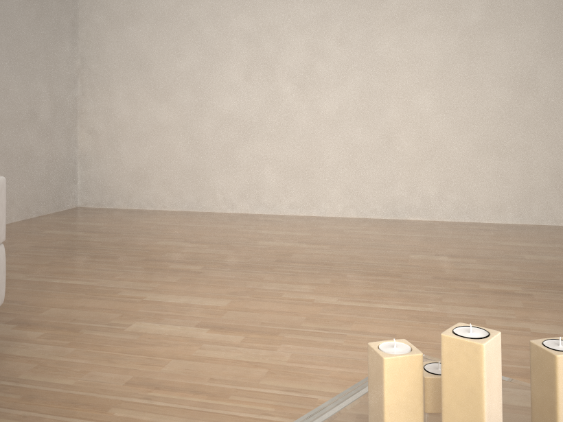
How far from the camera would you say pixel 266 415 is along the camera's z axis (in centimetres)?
164

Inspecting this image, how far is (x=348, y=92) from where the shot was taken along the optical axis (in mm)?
4470

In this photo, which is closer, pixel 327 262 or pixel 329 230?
pixel 327 262

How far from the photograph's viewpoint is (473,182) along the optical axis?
14.2 ft

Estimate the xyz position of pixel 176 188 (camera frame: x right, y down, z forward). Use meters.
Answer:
(-0.85, -0.19, 4.96)

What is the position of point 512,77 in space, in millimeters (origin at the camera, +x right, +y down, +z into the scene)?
(1633, -929, 4141)

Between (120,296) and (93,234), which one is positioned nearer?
(120,296)

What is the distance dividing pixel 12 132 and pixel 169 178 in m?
1.24

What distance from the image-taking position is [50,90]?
15.5 feet

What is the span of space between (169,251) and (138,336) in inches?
52.6

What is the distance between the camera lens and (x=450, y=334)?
920 millimetres

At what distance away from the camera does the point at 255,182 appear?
478 cm

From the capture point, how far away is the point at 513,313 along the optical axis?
7.88 ft

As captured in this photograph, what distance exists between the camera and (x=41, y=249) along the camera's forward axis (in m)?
3.58

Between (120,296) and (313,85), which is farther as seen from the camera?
(313,85)

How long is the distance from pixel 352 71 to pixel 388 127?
1.65 feet

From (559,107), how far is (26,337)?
11.7ft

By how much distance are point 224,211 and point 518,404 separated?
387cm

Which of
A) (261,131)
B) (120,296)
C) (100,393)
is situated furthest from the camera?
(261,131)

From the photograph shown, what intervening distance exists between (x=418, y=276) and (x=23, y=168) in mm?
3090

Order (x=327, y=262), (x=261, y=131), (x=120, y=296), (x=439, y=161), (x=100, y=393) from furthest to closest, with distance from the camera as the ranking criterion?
(x=261, y=131), (x=439, y=161), (x=327, y=262), (x=120, y=296), (x=100, y=393)

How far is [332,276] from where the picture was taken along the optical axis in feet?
9.64

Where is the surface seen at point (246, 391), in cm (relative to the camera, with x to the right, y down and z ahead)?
(-10, 48, 177)
